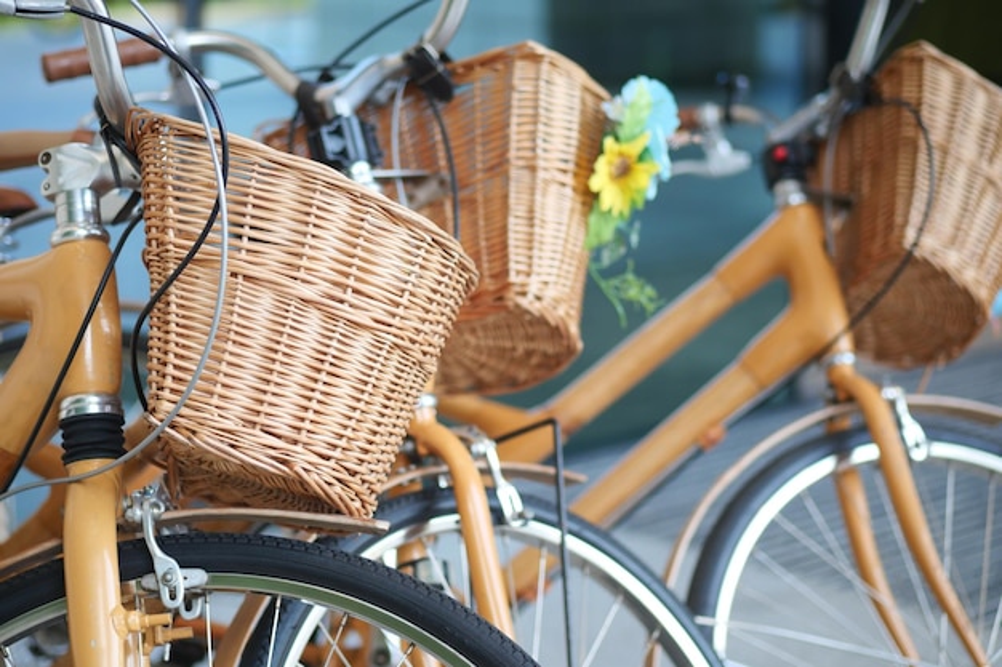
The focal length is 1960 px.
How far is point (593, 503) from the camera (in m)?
2.00
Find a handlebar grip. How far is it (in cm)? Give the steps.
Pixel: (82, 61)
Edges: (42, 67), (159, 50)
Size in pixels = √((159 − 42)² + (67 − 50)²) = 118 px
Real size ≈ 10.7 cm
Distance from the camera = focal length × real size ÷ size in pixels = 1960 × 10.7 ÷ 118 = 177.7 cm
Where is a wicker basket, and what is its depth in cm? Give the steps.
Pixel: (288, 322)
Edges: (234, 136), (343, 514)
Size in pixels = √((343 − 234)² + (514 − 136)²) = 393 px
Real size ≈ 28.9 cm
Distance from the camera = focal length × real size ÷ size in pixels = 1960 × 28.9 ÷ 393 = 144.1 cm
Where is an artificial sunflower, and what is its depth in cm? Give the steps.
Pixel: (621, 175)
Edges: (613, 215), (637, 136)
Size in pixels = √((637 − 613)² + (215 − 136)²) = 83 px
Real size ≈ 7.6 cm
Distance from the camera = focal length × real size ÷ size in pixels = 1960 × 7.6 ÷ 83 = 179.5 cm
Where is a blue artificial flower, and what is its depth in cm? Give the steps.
Pixel: (655, 119)
Edges: (644, 75), (668, 178)
Size in pixels = √((668 − 644)² + (178 − 75)²) = 106 px
Real size ≈ 9.8 cm
Distance from the camera = focal length × real size ÷ size in pixels = 1960 × 9.8 ÷ 106 = 181.2 cm
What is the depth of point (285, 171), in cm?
144.1
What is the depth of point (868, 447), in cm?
192.6
